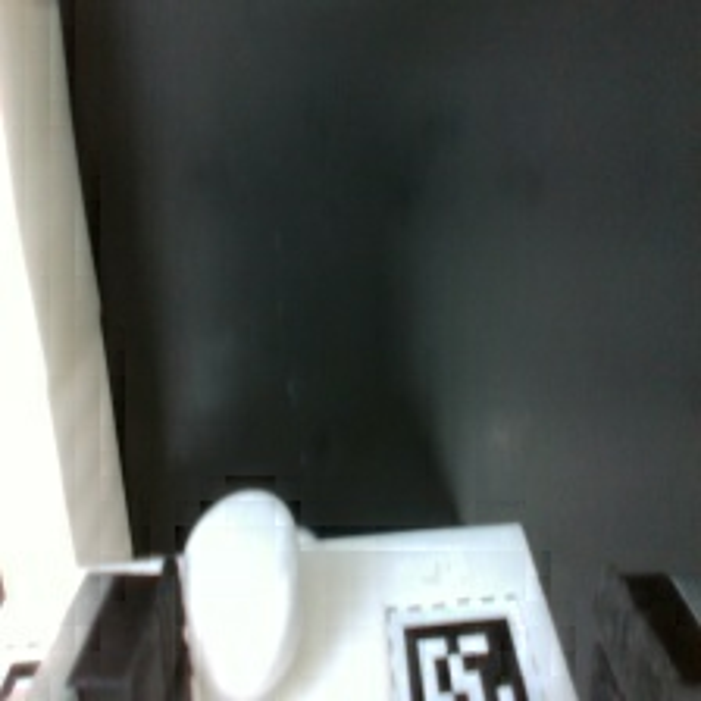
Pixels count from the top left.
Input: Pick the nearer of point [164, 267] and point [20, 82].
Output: point [20, 82]
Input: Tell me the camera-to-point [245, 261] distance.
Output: 14.9 centimetres
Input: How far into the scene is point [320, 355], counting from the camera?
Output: 15.6 centimetres
